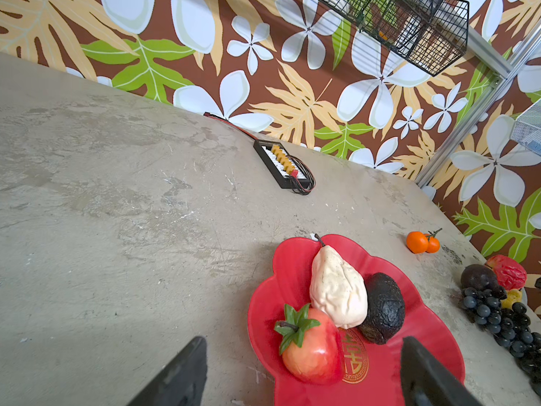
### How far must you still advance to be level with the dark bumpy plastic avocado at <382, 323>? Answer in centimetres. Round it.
14 cm

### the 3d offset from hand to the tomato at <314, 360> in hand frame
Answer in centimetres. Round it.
Right: 1 cm; down: 11 cm; forward: 8 cm

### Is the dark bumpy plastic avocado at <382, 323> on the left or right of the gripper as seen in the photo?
Right

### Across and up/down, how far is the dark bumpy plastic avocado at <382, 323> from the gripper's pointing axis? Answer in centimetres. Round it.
Right: 9 cm; down: 14 cm

